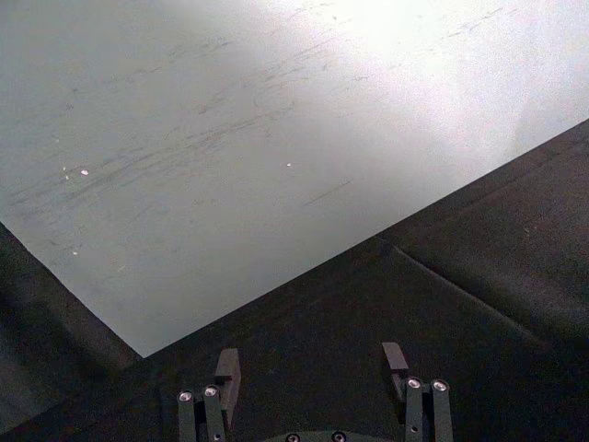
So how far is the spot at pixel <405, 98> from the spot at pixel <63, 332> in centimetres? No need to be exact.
73 cm
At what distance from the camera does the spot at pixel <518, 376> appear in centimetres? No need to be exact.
24 cm
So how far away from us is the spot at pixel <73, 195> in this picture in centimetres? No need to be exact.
59 cm
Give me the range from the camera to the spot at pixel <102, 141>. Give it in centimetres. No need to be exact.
58 cm
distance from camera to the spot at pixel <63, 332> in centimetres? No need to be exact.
53 cm
